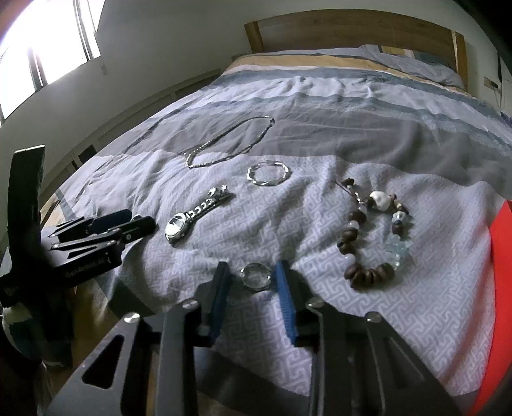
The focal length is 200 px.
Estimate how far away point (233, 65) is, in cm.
106.2
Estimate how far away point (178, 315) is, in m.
0.067
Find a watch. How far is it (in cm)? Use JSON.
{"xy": [180, 223], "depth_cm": 15.6}
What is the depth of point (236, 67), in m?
0.996
